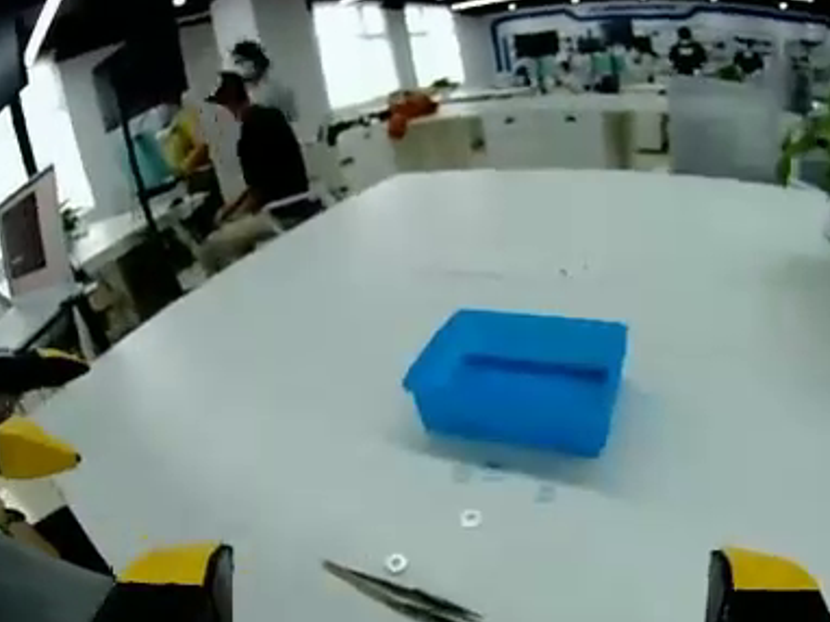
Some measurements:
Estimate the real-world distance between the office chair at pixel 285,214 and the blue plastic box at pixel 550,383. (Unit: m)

About 1.95 meters apart.

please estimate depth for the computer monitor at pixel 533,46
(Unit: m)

Approximately 4.76 meters.

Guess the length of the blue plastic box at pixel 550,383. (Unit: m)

That's around 0.18 meters.

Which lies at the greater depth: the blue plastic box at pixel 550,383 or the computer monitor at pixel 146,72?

The computer monitor.

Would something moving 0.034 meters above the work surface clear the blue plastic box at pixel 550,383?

no

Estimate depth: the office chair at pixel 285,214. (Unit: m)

Roughly 2.02 meters.

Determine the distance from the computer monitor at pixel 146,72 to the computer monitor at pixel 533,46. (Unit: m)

It's about 4.72 meters.

